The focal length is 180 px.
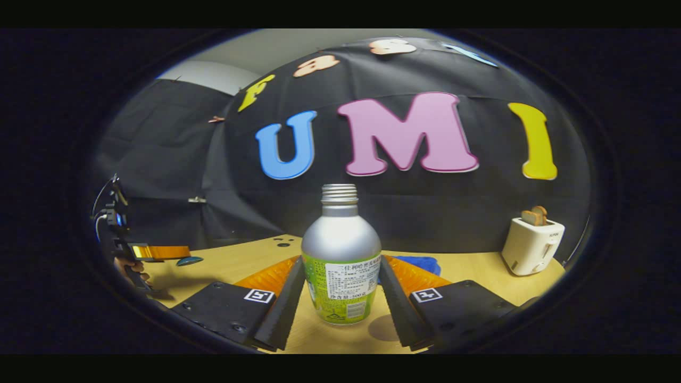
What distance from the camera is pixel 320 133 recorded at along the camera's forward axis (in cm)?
50.5

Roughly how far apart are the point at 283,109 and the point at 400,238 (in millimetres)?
669

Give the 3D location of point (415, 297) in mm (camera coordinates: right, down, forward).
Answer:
(40, 63, 71)

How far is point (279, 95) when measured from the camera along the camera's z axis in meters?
0.54

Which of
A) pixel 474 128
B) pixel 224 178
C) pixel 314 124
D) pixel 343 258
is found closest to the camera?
pixel 343 258

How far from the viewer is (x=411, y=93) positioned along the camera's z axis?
0.35 m

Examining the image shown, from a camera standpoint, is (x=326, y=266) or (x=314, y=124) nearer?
(x=326, y=266)

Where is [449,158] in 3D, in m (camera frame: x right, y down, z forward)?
(0.272, -0.108, 0.357)

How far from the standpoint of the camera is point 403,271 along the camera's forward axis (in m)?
0.11

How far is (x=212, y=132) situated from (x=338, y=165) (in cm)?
78.3

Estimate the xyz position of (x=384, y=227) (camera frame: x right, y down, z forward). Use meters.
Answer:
(0.131, 0.109, 0.505)

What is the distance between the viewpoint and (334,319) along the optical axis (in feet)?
0.39

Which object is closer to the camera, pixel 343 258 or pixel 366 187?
pixel 343 258

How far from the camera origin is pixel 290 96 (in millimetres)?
521

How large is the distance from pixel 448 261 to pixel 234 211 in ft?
3.17

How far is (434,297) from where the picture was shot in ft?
0.22

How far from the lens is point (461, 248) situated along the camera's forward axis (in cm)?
41.1

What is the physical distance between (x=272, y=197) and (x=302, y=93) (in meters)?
0.49

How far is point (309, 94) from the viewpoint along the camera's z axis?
0.49m

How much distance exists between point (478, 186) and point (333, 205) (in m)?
0.43

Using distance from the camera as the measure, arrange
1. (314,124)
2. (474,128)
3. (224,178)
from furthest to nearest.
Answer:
(224,178), (314,124), (474,128)

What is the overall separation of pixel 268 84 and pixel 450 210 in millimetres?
909

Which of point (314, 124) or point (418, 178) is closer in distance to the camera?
point (418, 178)
